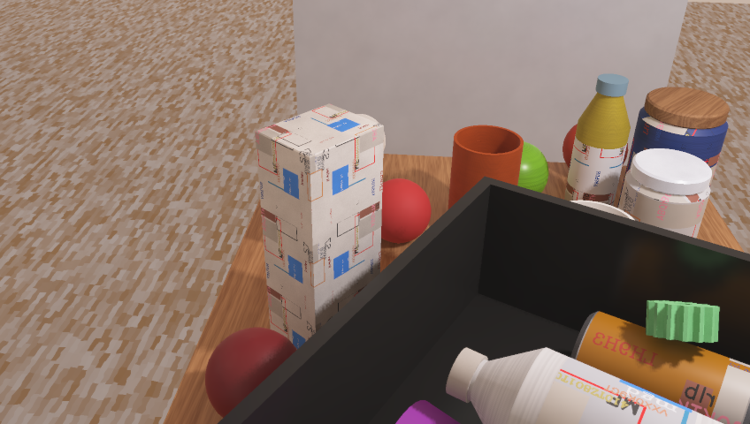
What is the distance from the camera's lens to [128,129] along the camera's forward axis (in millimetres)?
2889

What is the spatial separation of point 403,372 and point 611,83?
35.7 cm

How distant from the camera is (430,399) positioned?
1.791 ft

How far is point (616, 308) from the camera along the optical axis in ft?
1.926

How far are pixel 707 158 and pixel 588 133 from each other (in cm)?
11.8

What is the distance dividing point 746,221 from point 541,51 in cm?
169.4

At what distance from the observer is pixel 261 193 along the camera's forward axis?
0.534 m

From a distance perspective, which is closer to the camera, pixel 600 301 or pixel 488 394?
pixel 488 394

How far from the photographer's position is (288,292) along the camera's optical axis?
1.839 feet

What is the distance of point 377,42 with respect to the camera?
102.5 centimetres

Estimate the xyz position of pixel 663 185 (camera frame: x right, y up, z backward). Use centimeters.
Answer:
(26.1, 2.4, -63.6)

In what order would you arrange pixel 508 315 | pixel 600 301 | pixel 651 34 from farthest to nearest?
1. pixel 651 34
2. pixel 508 315
3. pixel 600 301

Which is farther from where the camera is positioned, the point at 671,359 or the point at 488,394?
the point at 671,359

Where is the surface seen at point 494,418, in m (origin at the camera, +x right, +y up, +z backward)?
(0.066, -0.114, -0.389)

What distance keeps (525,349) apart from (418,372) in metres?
0.097

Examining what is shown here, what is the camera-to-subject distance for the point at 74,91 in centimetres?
323.0

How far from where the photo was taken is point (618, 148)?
28.31 inches
